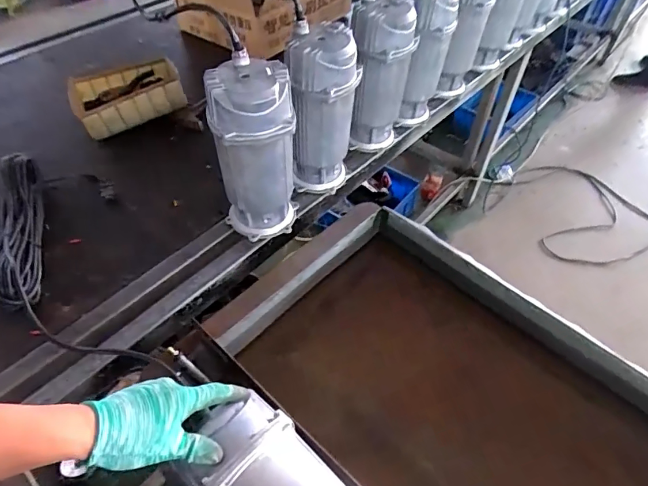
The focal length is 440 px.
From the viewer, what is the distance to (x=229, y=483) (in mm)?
447

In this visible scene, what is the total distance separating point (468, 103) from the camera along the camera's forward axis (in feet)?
7.946

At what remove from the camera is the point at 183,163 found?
100.7cm

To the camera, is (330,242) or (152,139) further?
(152,139)

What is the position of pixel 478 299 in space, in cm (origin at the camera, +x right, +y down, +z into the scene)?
(29.7, 10.8, 84.4)

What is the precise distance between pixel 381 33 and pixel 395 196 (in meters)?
1.225

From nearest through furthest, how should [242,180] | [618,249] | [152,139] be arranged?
[242,180] < [152,139] < [618,249]

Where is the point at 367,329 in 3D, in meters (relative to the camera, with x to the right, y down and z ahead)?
(0.088, 0.174, 0.889)

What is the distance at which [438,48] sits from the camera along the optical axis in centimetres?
92.0

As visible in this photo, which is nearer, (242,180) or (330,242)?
(242,180)

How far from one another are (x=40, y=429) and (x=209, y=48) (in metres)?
1.206

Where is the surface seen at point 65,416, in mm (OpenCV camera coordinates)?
(-237, 159, 404)

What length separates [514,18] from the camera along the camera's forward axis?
118.6 cm

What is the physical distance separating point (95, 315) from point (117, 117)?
540 mm

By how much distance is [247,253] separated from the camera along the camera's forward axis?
81.1 centimetres

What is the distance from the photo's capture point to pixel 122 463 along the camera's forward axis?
0.414 meters

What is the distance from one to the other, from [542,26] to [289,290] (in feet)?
4.282

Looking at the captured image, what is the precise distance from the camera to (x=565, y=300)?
1662 mm

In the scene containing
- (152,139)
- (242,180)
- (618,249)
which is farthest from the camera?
(618,249)

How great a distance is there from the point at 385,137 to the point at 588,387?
63.3 centimetres

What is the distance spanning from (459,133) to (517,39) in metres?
1.102

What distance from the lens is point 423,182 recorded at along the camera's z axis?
2.041m
